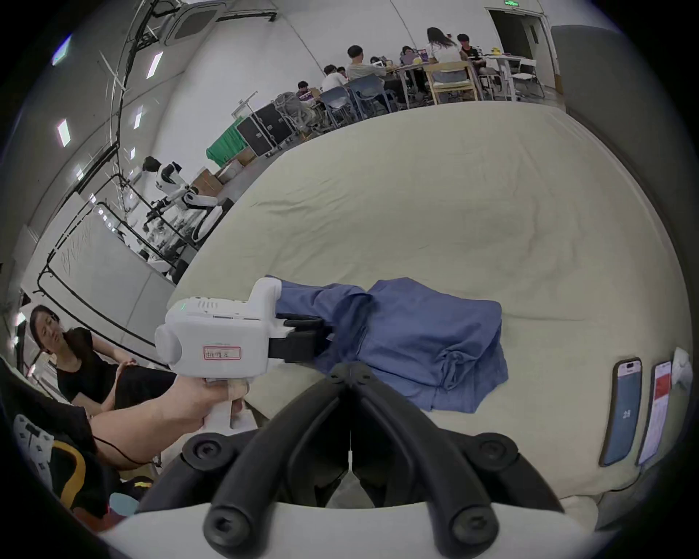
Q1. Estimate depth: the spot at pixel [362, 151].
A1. roughly 28.7 inches

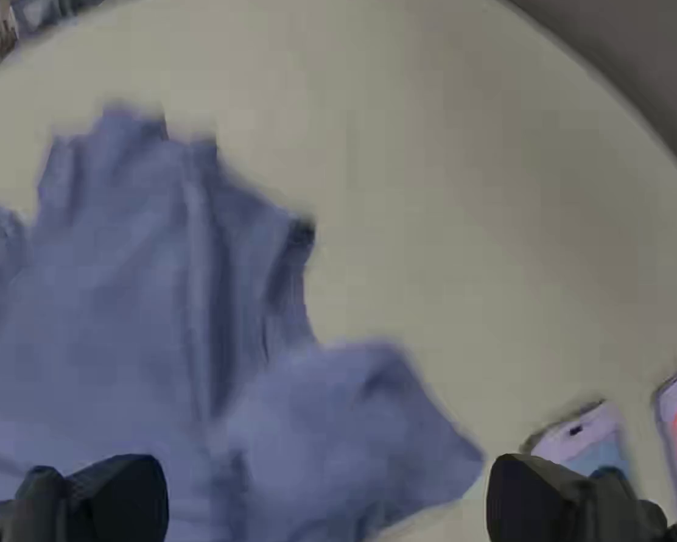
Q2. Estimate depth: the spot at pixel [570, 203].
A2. roughly 10.3 inches

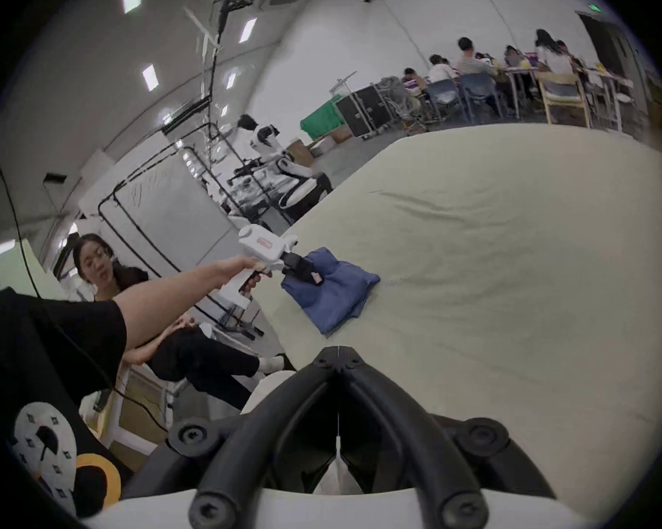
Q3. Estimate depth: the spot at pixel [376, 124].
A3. roughly 176.0 inches

